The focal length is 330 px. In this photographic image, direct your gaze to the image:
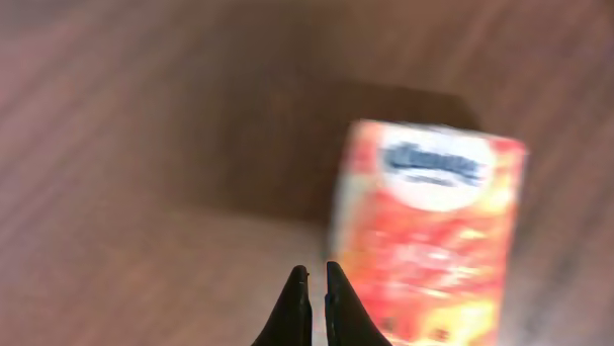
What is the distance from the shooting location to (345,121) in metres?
0.137

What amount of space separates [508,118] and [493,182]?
47 mm

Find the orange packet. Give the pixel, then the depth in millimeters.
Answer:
[428,236], 95 millimeters

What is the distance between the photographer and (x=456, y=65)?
13.1cm

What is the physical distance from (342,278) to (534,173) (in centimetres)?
9.7

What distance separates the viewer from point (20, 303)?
159 mm

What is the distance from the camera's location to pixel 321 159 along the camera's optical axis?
0.455 feet

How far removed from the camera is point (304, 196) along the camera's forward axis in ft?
0.459

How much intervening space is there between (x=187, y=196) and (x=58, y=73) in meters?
0.086

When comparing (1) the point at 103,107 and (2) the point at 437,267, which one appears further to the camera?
(1) the point at 103,107

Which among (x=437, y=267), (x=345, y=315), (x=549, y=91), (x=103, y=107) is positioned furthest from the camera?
(x=103, y=107)

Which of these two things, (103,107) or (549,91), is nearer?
(549,91)

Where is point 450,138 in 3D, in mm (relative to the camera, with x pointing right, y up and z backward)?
(43, 11, -99)

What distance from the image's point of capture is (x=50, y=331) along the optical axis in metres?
0.158

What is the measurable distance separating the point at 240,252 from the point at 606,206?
0.148m

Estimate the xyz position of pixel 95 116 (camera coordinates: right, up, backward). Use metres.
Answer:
(-0.098, 0.026, -0.152)

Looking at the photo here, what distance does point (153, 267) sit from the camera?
5.90 inches

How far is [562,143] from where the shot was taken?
0.127 metres
